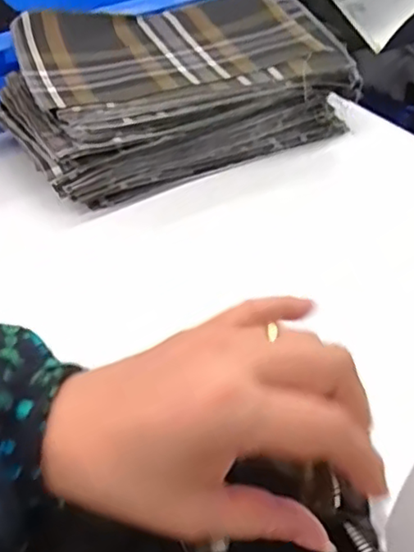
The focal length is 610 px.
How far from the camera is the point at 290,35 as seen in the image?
573 mm

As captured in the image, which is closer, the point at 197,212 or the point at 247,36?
the point at 197,212

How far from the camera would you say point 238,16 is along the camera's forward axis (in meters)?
0.608

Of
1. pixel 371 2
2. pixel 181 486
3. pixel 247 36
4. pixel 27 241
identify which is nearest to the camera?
pixel 181 486

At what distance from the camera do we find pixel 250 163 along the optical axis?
537 mm

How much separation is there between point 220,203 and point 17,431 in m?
0.318

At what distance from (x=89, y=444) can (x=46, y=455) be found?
0.020 m

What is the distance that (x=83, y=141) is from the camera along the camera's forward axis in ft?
1.520

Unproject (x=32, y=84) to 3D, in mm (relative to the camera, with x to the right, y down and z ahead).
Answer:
(-144, -156, 506)

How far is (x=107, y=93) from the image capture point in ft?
1.644

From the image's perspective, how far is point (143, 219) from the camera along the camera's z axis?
49.8 centimetres

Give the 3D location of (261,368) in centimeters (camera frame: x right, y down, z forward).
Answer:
(2.0, 3.5, 22.7)

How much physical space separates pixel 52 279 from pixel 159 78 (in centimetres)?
19.1

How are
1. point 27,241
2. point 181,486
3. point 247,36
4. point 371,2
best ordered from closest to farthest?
1. point 181,486
2. point 27,241
3. point 247,36
4. point 371,2

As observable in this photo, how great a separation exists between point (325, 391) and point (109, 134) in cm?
30.7

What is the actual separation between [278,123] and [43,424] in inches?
15.40

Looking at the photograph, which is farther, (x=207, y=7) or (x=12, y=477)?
(x=207, y=7)

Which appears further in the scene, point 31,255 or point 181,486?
point 31,255

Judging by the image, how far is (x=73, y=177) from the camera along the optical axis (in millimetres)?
476

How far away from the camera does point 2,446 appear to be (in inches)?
8.92

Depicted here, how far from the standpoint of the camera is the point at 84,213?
1.597 ft

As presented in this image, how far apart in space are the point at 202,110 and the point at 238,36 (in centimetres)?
11.8

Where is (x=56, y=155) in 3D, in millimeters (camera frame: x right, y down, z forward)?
(-115, -91, 467)
